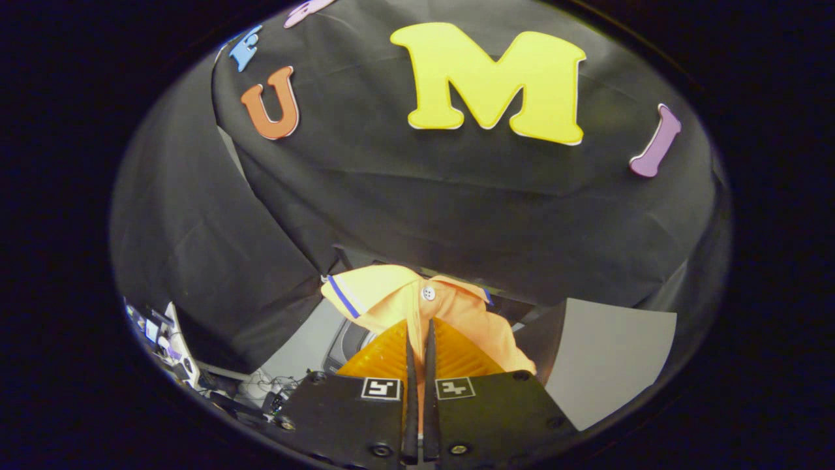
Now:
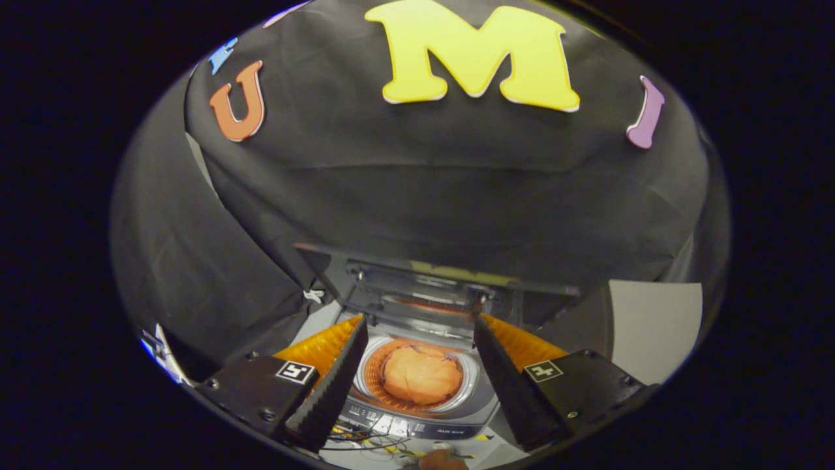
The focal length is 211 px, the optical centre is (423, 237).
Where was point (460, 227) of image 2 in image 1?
[468, 234]
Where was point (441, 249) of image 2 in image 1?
[450, 250]
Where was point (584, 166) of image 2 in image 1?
[584, 192]
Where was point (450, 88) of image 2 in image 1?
[466, 119]
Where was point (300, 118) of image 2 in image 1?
[332, 128]
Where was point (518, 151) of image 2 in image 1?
[523, 176]
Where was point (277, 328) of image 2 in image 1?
[291, 309]
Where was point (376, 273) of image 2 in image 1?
moved
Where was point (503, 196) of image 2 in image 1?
[506, 211]
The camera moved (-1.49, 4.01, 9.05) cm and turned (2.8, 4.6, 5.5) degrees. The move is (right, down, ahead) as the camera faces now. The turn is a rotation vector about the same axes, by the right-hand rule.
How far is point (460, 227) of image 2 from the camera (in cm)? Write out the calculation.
Same point in image 1: (468, 234)
Lens distortion: small
Corrected for the turn = (468, 234) rotated by (-2.8, -4.6, -5.5) degrees = (451, 241)
Disparity in y = 241 - 227 = 14 px
Pixels from centre = 241 - 237 = 4 px
Depth = (focal length · move down - pixels from centre · move ahead) / disparity = (211 · 4.01 - 4 · 9.05) / 14 = (846.11 - 36.2) / 14 = 809.91 / 14 = 57.9 cm
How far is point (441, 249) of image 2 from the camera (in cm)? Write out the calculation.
Same point in image 1: (450, 250)
Lens distortion: small
Corrected for the turn = (450, 250) rotated by (-2.8, -4.6, -5.5) degrees = (435, 258)
Disparity in y = 258 - 249 = 9 px, too small to triangulate
Depth by eye ≈ 65.6 cm
